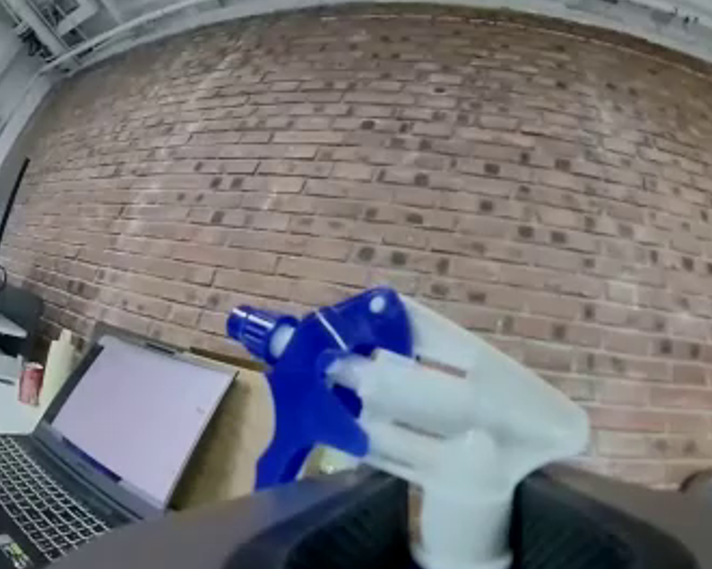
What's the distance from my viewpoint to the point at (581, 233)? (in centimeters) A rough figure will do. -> That's 63 centimeters.
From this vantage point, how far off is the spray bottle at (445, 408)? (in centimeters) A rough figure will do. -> Somewhere near 8 centimeters.
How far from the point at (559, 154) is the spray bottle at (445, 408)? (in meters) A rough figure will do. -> About 0.90 meters apart.
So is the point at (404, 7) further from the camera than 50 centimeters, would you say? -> yes
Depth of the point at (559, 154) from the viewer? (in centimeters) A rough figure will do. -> About 72 centimeters from the camera.
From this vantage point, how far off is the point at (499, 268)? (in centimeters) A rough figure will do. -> 65 centimeters from the camera.
